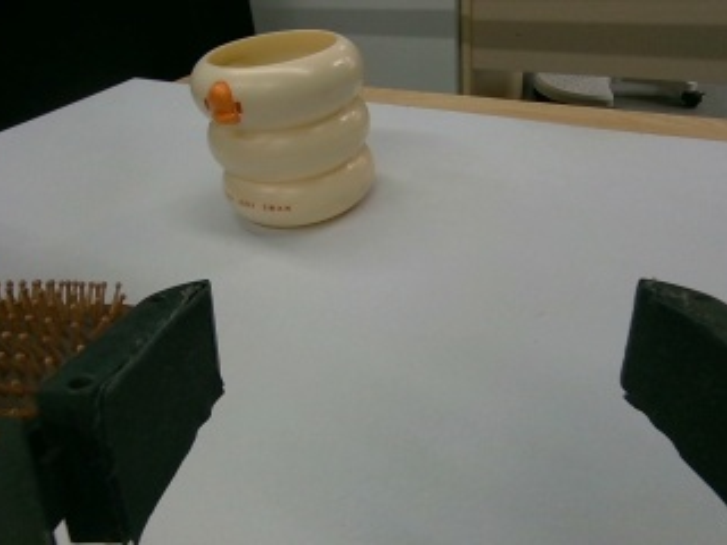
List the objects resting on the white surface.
A cream cup and a bristled brush.

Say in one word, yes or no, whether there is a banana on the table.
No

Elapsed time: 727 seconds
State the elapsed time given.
727 seconds

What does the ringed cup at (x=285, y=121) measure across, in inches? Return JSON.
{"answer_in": 4}

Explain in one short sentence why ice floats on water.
Ice floats because it is less dense than liquid water.

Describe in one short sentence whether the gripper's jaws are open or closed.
The gripper's jaws are open.

